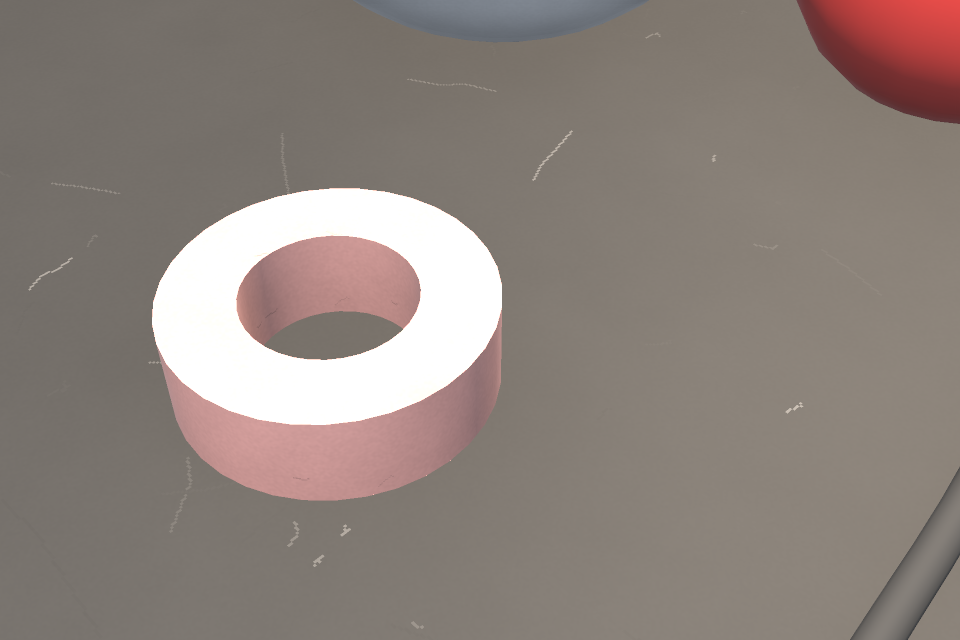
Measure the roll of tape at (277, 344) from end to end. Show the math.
True span: about 5.8 cm
Edge pixels: (156, 344), (500, 344)
Span in pixels = 500 - 156 = 344 px
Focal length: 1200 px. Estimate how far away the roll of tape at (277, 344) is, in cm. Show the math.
Depth = focal length * true span / span in pixels = 1200 * 5.8 / 344 = 20.2 cm
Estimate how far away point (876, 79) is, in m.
0.260
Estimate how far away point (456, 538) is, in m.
0.195
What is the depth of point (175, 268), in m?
0.214
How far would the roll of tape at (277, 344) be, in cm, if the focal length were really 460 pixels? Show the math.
Depth = focal length * true span / span in pixels = 460 * 5.8 / 344 = 7.8 cm
